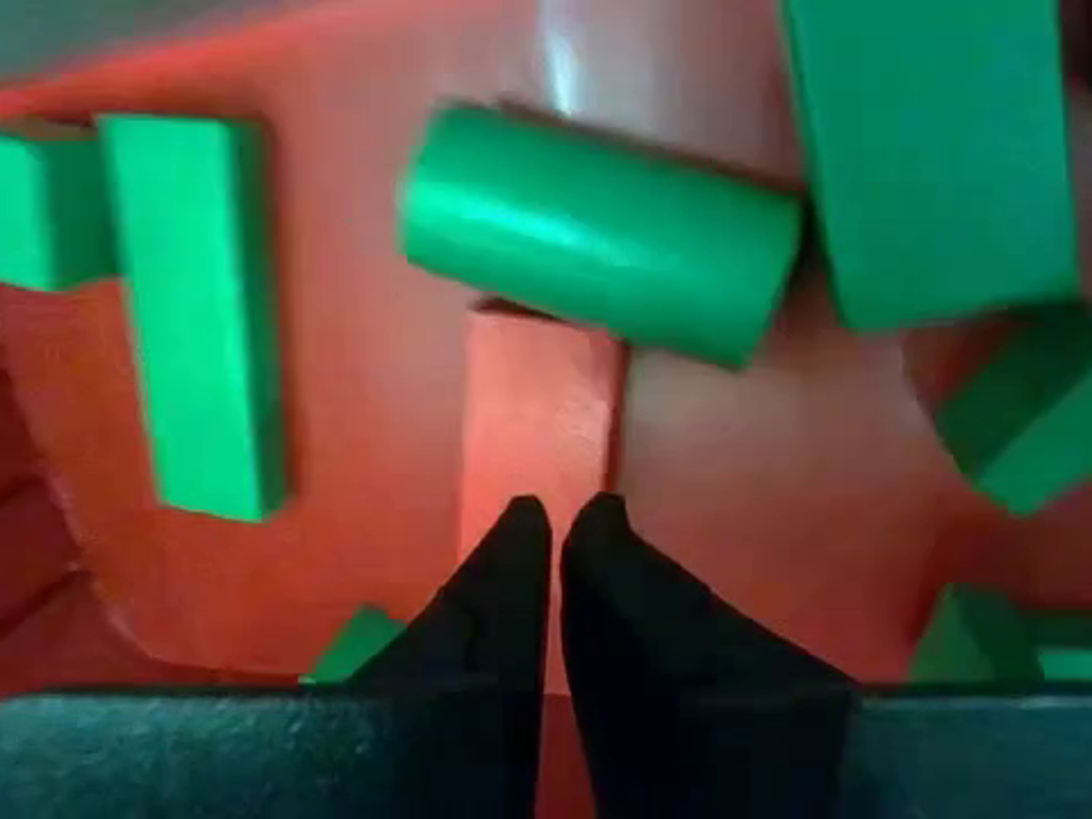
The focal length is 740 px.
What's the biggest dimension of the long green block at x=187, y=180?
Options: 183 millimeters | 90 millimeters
90 millimeters
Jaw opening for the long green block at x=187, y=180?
33 millimeters
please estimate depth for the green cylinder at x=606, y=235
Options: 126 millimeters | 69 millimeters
126 millimeters
